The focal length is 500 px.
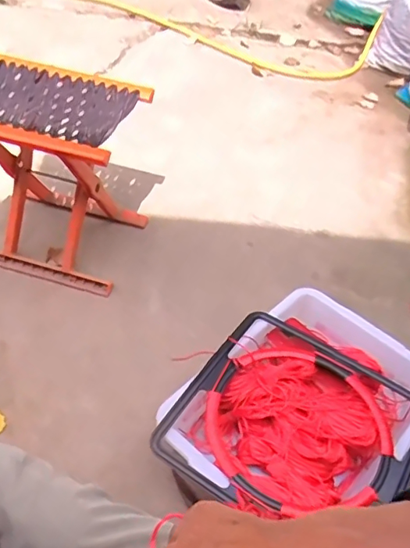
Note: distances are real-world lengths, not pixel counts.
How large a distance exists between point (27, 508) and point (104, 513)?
0.07 meters

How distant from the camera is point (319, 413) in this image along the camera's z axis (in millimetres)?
790

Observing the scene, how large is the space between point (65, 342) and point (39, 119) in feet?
1.28

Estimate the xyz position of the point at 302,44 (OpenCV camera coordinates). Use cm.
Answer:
(40.9, -96.6, 222.0)

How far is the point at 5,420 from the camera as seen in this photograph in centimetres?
79.0

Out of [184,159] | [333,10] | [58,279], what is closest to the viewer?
[58,279]

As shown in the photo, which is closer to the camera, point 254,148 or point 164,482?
point 164,482

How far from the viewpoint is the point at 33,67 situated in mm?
985

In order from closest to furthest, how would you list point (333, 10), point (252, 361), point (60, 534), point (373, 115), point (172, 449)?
point (60, 534), point (172, 449), point (252, 361), point (373, 115), point (333, 10)

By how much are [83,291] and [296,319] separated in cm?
42.7

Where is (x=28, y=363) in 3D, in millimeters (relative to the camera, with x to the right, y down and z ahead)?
(-313, 159, 855)

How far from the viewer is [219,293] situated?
1.07 meters

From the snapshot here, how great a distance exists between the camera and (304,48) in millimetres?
2166

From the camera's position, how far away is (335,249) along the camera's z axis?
3.991 ft

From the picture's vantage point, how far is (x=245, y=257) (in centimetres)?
114.8

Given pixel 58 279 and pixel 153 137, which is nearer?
pixel 58 279

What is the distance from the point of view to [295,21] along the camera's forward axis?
2408 millimetres

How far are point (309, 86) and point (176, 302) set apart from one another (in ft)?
4.12

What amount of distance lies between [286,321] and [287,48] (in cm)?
162.8

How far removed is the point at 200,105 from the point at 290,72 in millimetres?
556

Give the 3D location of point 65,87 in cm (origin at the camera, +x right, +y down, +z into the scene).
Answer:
(-26.0, -34.3, 93.8)

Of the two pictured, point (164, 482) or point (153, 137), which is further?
point (153, 137)

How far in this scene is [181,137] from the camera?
1.56 meters
